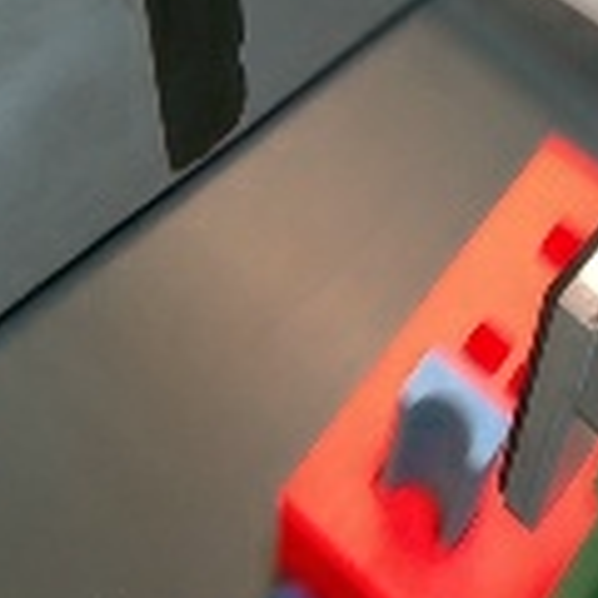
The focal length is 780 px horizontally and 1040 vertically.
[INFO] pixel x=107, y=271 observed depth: 44.1 cm
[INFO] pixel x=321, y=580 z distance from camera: 33.7 cm
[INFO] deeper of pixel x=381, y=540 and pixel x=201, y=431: Pixel x=201, y=431
